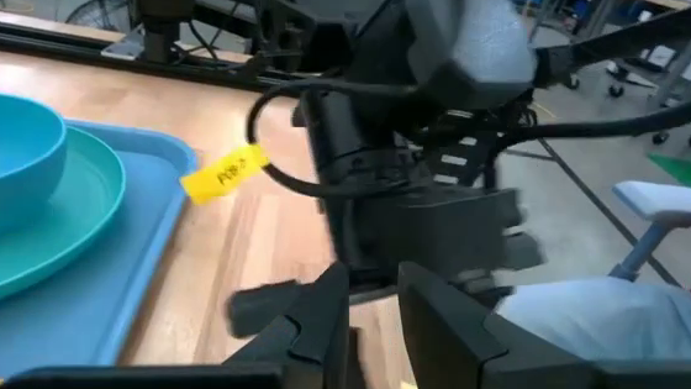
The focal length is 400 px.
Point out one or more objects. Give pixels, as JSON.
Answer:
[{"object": "yellow tag", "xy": [225, 173]}]

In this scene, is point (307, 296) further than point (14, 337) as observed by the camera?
No

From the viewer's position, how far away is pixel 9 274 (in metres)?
0.291

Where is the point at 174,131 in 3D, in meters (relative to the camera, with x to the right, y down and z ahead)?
(-0.229, -0.084, 0.527)

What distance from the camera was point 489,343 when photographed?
6.3cm

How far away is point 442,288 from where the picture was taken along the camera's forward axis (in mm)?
87

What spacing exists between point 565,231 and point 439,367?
101.75 inches

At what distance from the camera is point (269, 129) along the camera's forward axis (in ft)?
1.942

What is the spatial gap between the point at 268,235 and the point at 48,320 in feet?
0.632

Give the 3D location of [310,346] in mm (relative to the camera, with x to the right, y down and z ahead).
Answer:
(-6, 24, 62)

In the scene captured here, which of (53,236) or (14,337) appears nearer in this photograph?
(14,337)

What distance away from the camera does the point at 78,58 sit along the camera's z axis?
2.076 feet

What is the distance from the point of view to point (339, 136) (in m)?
0.215

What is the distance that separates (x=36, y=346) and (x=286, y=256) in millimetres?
202

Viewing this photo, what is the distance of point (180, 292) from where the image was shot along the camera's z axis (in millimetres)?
323

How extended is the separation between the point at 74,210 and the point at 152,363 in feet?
0.567

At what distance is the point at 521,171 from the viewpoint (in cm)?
288.1

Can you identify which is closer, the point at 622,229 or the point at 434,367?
the point at 434,367
